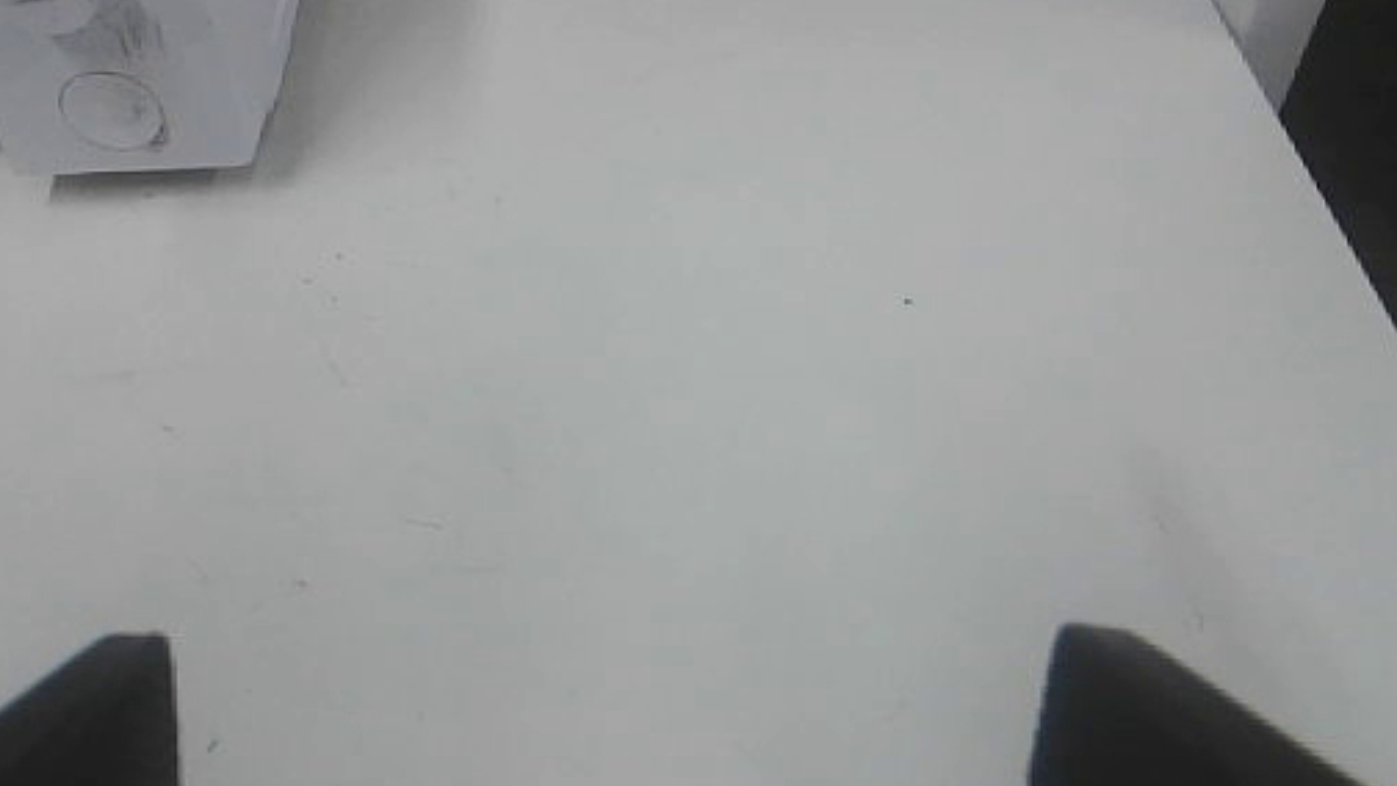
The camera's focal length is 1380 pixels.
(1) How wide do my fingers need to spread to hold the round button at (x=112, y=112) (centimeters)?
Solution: About 3.6 centimeters across.
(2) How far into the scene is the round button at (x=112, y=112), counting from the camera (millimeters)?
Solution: About 506 millimeters.
